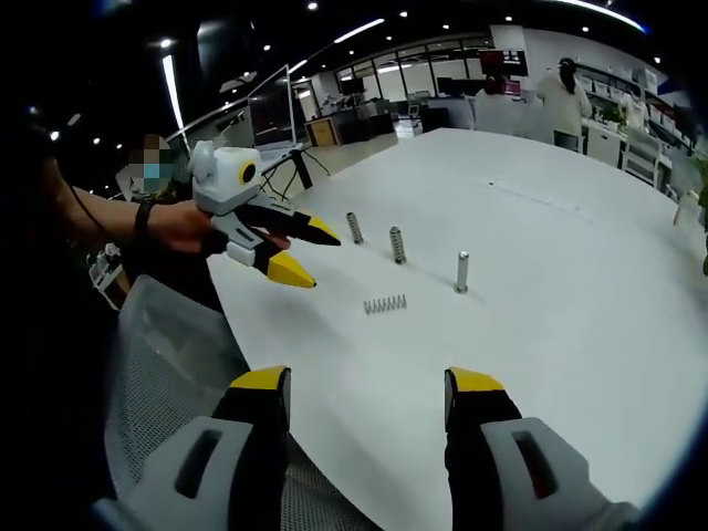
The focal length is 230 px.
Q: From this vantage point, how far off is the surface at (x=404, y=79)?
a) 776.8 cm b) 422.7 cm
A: b) 422.7 cm
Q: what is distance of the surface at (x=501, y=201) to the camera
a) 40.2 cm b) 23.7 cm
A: a) 40.2 cm
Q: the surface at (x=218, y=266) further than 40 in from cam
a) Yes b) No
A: b) No
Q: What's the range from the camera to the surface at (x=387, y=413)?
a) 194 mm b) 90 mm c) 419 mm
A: a) 194 mm
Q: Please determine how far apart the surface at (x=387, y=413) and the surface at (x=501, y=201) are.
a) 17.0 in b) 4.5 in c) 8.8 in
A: a) 17.0 in
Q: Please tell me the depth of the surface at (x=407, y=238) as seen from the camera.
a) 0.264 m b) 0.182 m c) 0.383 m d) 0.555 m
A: c) 0.383 m
